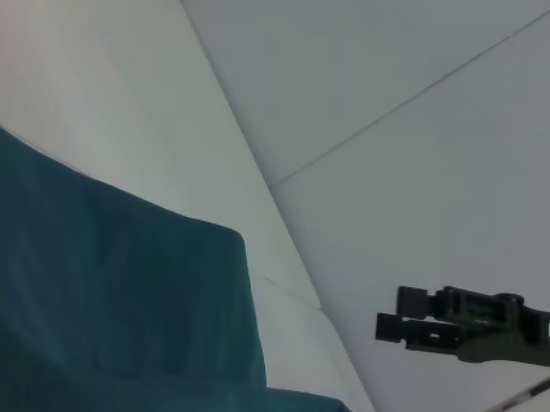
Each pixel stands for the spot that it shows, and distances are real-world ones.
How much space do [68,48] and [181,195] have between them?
16.4 cm

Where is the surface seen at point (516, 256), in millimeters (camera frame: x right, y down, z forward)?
(284, 60, 947)

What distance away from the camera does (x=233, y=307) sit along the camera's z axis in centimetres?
67.9

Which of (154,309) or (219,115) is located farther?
(219,115)

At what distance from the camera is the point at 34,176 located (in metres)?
0.49

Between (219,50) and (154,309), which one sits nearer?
(154,309)

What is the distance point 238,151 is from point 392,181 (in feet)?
0.67

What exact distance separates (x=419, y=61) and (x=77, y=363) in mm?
764

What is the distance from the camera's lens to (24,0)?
0.64 metres

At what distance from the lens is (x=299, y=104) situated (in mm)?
1120

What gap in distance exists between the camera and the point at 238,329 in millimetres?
660

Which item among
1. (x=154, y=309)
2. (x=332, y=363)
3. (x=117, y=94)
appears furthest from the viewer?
(x=332, y=363)

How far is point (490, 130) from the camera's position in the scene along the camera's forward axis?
1004 millimetres

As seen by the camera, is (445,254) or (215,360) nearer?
(215,360)

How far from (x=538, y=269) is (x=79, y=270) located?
2.048 feet

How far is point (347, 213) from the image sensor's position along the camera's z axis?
1048 millimetres

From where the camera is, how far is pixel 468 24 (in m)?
1.05

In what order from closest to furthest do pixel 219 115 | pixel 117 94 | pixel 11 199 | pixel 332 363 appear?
1. pixel 11 199
2. pixel 117 94
3. pixel 332 363
4. pixel 219 115

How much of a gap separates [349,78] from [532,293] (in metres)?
0.38

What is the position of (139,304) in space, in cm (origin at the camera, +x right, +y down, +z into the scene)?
(-8.9, 6.5, 52.3)

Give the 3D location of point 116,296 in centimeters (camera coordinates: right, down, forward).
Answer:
(-10.0, 5.8, 50.0)

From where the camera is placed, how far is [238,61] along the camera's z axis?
117.9 cm

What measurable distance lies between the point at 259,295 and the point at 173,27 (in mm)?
488
